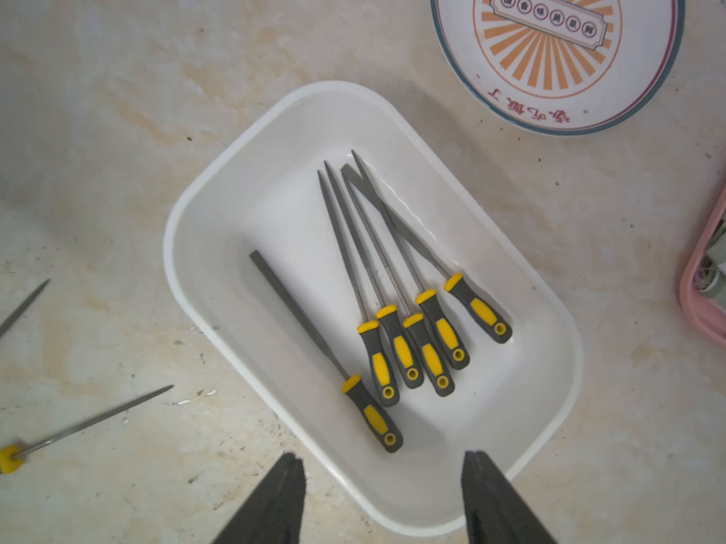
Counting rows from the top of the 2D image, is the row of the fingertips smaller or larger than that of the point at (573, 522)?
The row number is smaller for the fingertips.
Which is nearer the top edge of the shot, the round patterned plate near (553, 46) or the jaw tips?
The round patterned plate near (553, 46) is closer to the top edge than the jaw tips.
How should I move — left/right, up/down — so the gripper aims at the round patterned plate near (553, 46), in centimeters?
Move 13.1 centimetres right and 12.2 centimetres up to align with the round patterned plate.
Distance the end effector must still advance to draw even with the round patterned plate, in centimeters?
24.1 centimetres or so.
